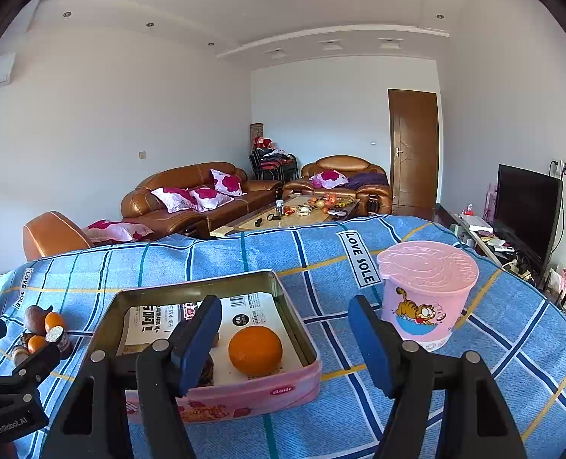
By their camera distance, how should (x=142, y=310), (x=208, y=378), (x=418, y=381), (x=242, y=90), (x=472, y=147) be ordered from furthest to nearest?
1. (x=242, y=90)
2. (x=472, y=147)
3. (x=142, y=310)
4. (x=208, y=378)
5. (x=418, y=381)

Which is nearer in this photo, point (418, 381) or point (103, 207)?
point (418, 381)

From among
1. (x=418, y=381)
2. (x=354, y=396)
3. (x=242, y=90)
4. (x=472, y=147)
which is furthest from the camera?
(x=242, y=90)

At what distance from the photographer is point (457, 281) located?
0.150m

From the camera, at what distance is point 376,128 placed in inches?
138.97

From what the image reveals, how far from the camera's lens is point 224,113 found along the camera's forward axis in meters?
3.484

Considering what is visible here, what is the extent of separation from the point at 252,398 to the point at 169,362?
0.093 meters

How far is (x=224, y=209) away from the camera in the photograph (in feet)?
7.814

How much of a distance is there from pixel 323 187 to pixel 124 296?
314.8cm

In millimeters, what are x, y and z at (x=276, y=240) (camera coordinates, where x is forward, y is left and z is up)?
(333, 9, -15)

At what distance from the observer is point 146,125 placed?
224.2cm

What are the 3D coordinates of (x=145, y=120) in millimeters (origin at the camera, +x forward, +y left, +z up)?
(2209, 1646, 1325)

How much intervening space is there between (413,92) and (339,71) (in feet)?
4.449

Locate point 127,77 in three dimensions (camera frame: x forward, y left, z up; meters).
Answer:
(1.803, 1.797, 1.790)

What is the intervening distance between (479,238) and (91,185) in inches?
133.63

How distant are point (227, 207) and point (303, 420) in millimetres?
2427

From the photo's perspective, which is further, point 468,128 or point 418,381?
point 468,128

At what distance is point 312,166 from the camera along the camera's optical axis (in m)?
3.713

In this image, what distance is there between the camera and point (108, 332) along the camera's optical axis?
0.175 metres

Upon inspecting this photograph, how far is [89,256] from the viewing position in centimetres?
29.1

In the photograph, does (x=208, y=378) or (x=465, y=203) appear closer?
(x=208, y=378)

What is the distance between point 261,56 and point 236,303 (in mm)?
4438

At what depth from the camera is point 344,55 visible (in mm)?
3187
